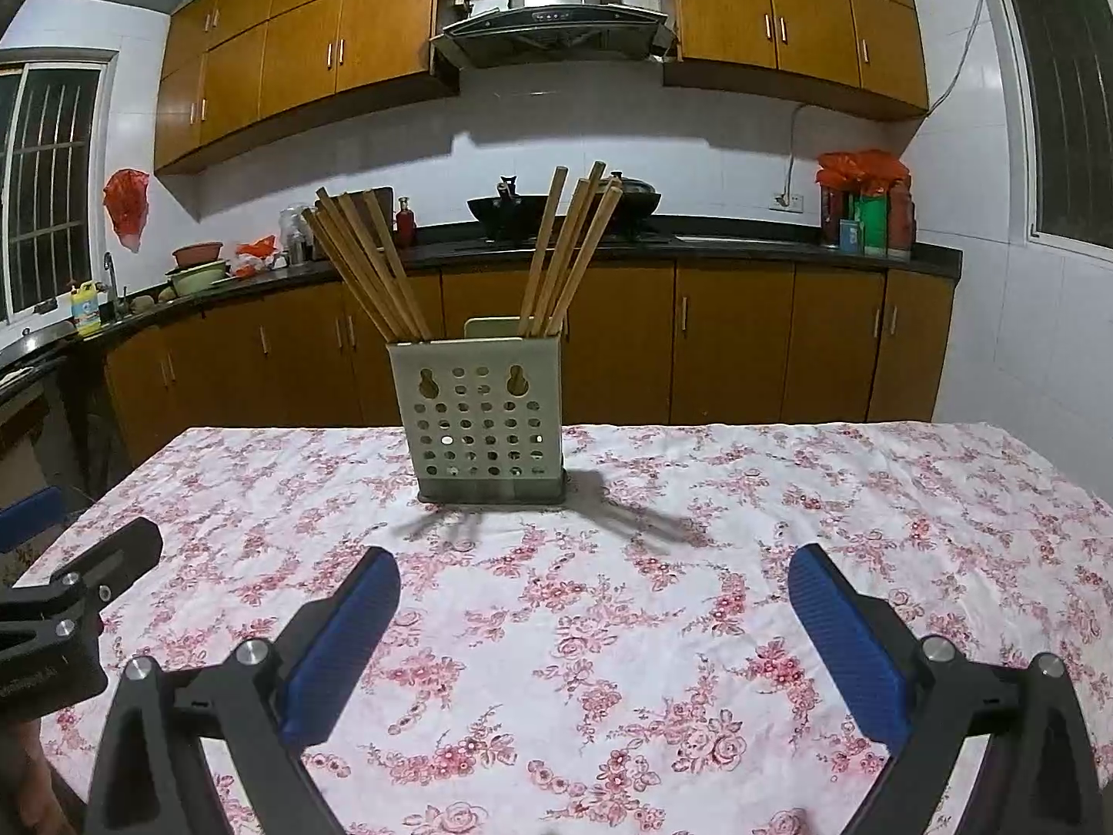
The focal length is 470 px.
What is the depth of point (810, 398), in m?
1.632
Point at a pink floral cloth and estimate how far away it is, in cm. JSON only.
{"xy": [596, 705], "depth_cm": 21.7}
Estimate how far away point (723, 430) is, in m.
0.528
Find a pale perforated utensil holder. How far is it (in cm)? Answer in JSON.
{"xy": [480, 400], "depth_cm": 35.5}
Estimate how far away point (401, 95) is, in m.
1.539
